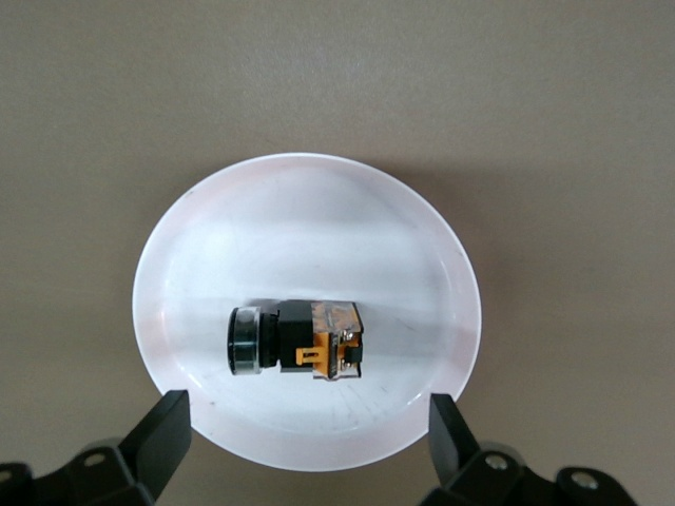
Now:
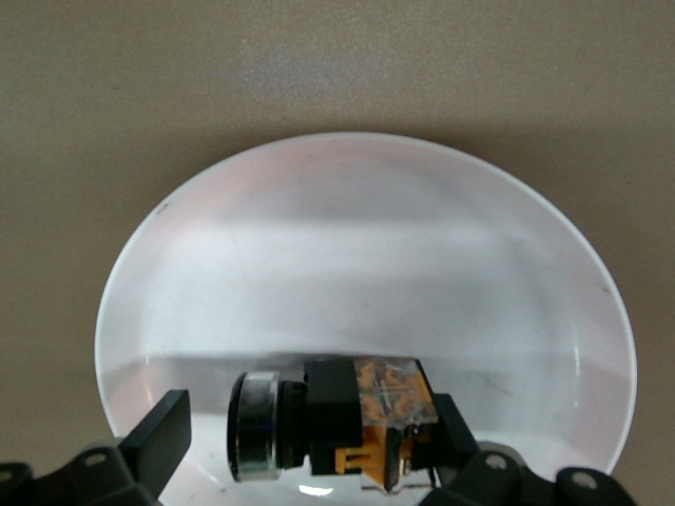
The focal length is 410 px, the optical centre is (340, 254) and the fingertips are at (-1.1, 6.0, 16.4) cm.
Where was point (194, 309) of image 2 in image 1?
[200, 267]
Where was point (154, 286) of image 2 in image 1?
[174, 251]
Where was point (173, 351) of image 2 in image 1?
[183, 296]
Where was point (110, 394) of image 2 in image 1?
[139, 323]
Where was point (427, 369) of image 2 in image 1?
[359, 307]
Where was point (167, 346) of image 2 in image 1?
[179, 293]
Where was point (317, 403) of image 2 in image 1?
[285, 321]
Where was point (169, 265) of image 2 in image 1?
[185, 236]
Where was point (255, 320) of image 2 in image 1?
[242, 277]
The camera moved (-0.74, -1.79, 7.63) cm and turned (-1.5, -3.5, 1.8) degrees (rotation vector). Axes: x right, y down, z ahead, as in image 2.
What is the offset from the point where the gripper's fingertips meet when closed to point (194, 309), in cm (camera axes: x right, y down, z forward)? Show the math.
In image 1: (200, 267)
Lens distortion: small
Without the rotation = (200, 267) rotated by (1.5, 3.5, -1.8) degrees = (228, 260)
Shift in y = 260 - 309 = -49 px
Pixels from centre = 260 - 254 = 6 px
Depth = (focal length * move down - pixels from centre * move ahead) / shift = (410 * (-1.79) - 6 * 7.63) / (-49) = (-733.9 - 45.78) / (-49) = -779.68 / (-49) = 15.9 cm
Right of the camera = (x - centre x) * depth / focal length = (194 - 340) * 15.9 / 410 = -5.7 cm
Down from the camera = (y - centre y) * depth / focal length = (309 - 254) * 15.9 / 410 = 2.1 cm
Offset = (right, down, depth) - fingertips = (-5.7, 2.1, 15.9) - (-1.1, 6.0, 16.4) = (-4.6, -3.9, -0.5) cm
Between the fingers? no
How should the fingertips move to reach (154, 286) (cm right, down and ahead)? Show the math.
In image 1: (174, 251)
Lens distortion: small
Without the rotation = (174, 251) rotated by (1.5, 3.5, -1.8) degrees = (202, 245)
Shift in x = 202 - 154 = 48 px
Pixels from centre = 202 - 340 = -138 px
Depth = (focal length * move right - pixels from centre * move ahead) / shift = (410 * (-0.74) - (-138) * 7.63) / 48 = (-303.4 - (-1052.94)) / 48 = 749.54 / 48 = 15.6 cm
Right of the camera = (x - centre x) * depth / focal length = (154 - 340) * 15.6 / 410 = -7.1 cm
Down from the camera = (y - centre y) * depth / focal length = (286 - 254) * 15.6 / 410 = 1.2 cm
Offset = (right, down, depth) - fingertips = (-7.1, 1.2, 15.6) - (-1.1, 6.0, 16.4) = (-6.0, -4.8, -0.8) cm
Between the fingers? no
